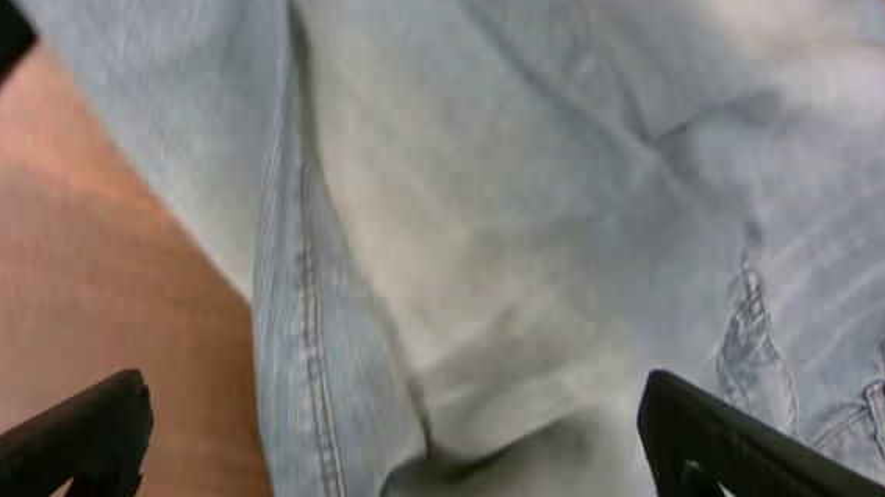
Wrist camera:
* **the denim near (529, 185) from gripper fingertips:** 15.4cm
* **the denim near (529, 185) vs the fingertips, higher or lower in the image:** higher
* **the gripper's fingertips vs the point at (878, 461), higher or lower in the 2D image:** higher
